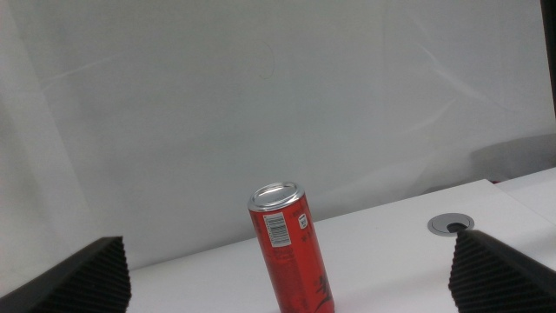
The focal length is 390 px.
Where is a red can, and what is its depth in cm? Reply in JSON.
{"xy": [291, 248], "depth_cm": 34.5}
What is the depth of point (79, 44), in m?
0.52
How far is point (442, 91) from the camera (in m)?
0.60
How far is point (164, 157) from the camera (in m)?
0.57
